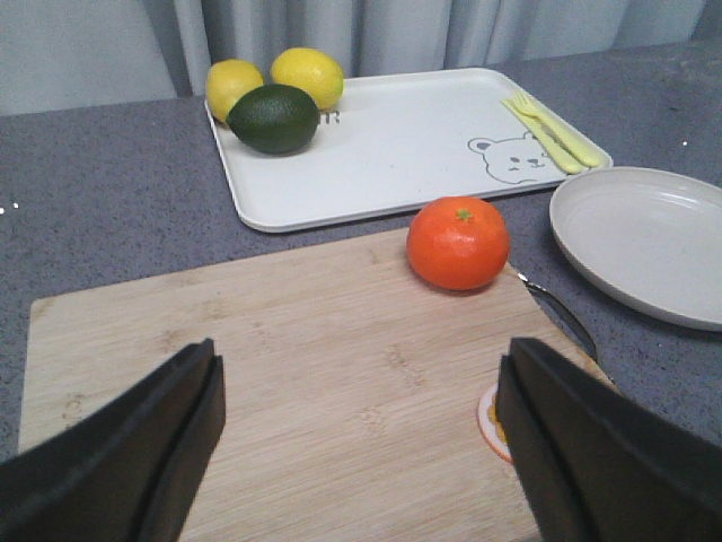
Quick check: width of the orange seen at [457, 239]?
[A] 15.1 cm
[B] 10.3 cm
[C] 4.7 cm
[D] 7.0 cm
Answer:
D
